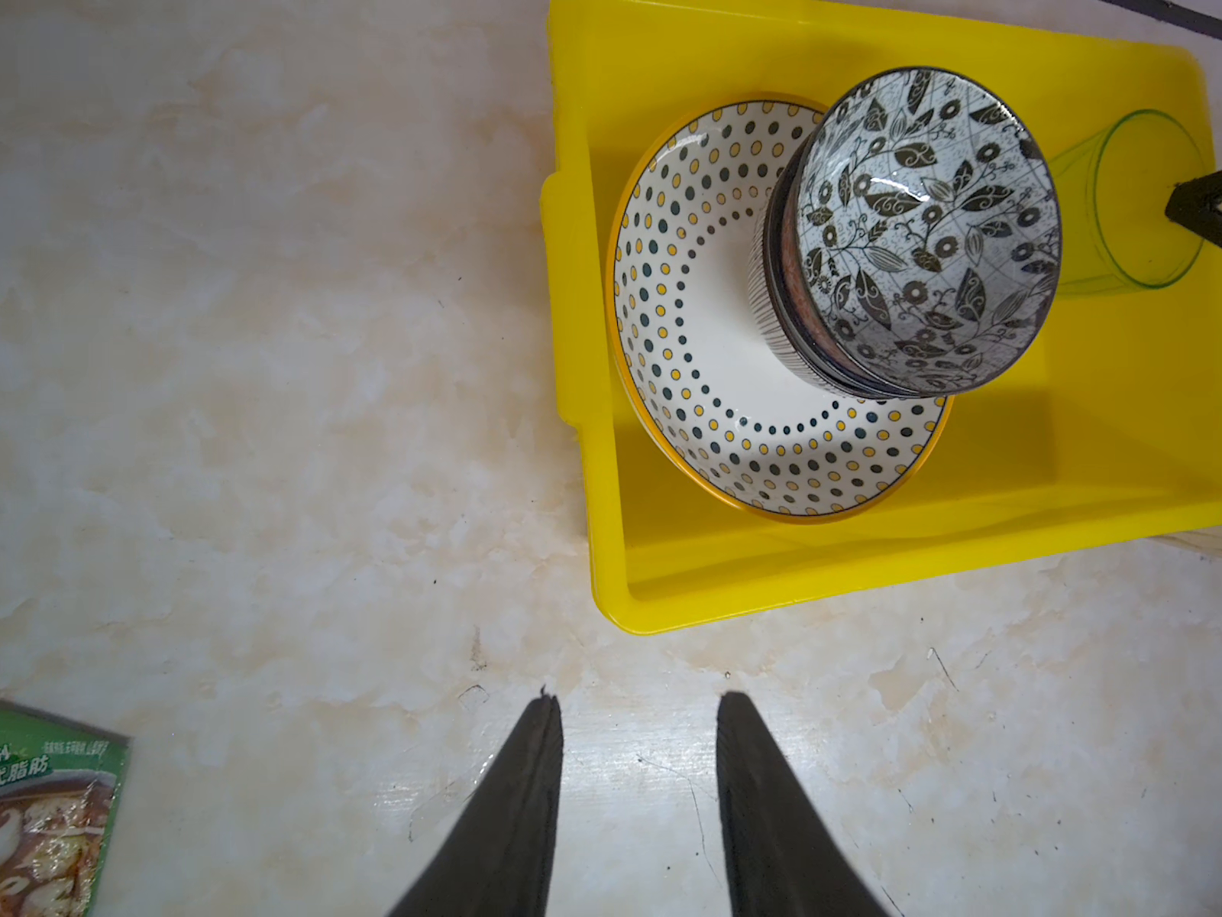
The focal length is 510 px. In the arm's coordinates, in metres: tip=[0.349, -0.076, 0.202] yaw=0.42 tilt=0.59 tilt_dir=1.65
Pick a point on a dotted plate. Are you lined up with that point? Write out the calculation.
Dotted plate: at (791, 450)
Where the gripper would land: (550, 572)
Error right in the image ≈ 0.126 m
Error up in the image ≈ 0.062 m
Image right, in the arm's axes = (cos(yaw), sin(yaw)) = (cos(0.42), sin(0.42)) = (0.913, 0.408)
Image up, in the arm's axes = (-sin(yaw), cos(yaw)) = (-0.408, 0.913)
Move = error right × image right + error up × image up = 0.126 × (0.913, 0.408) + 0.062 × (-0.408, 0.913) = (0.090, 0.108) m
New position = tip + move = (0.349, -0.076) + (0.090, 0.108) = (0.439, 0.032) m
Length of the move = √(0.090² + 0.108²) = 0.141 m
Lined up (within 0.02 m)? 0.141 ≥ 0.02, so no
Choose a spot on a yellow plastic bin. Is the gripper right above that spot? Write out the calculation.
Yellow plastic bin: at (1097, 450)
Where the gripper would land: (550, 572)
Error right in the image ≈ 0.358 m
Error up in the image ≈ 0.065 m
Image right, in the arm's axes = (cos(yaw), sin(yaw)) = (cos(0.42), sin(0.42)) = (0.913, 0.408)
Image up, in the arm's axes = (-sin(yaw), cos(yaw)) = (-0.408, 0.913)
Move = error right × image right + error up × image up = 0.358 × (0.913, 0.408) + 0.065 × (-0.408, 0.913) = (0.300, 0.205) m
New position = tip + move = (0.349, -0.076) + (0.300, 0.205) = (0.649, 0.129) m
Length of the move = √(0.300² + 0.205²) = 0.363 m
Lined up (within 0.02 m)? 0.363 ≥ 0.02, so no
